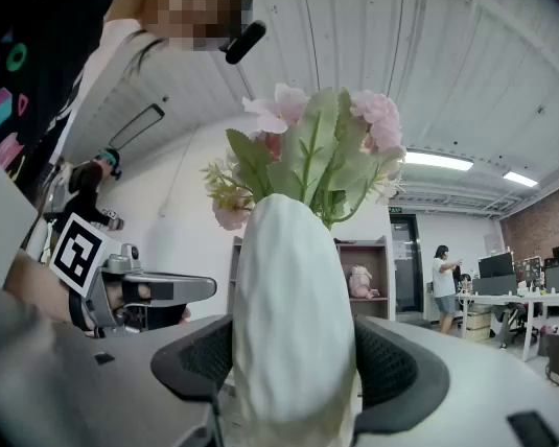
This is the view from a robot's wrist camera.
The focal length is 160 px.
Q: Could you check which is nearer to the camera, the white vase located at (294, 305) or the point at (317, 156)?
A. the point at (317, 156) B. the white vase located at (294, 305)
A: B. the white vase located at (294, 305)
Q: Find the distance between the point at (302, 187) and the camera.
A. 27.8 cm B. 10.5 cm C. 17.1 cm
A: B. 10.5 cm
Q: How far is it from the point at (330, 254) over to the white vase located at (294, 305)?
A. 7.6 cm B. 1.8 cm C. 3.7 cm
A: C. 3.7 cm
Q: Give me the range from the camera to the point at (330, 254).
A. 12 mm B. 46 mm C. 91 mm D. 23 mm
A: C. 91 mm
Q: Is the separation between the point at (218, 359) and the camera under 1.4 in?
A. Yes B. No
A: B. No
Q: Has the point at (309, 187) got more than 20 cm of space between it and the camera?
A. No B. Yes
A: A. No
